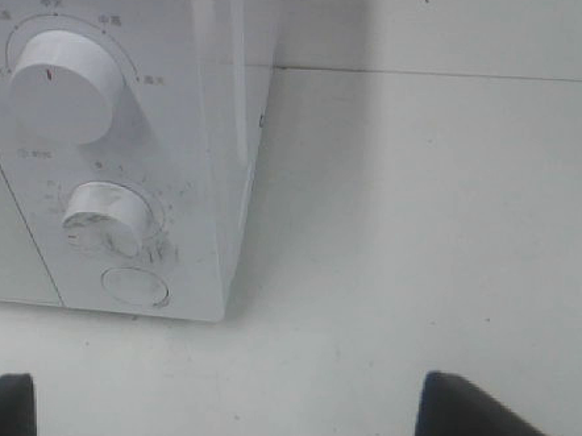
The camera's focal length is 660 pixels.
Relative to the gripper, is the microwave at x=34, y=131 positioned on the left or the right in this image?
left

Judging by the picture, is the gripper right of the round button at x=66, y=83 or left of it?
right

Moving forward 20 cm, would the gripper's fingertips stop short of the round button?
No.

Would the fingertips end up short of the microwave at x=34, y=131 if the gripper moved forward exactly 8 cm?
Yes.

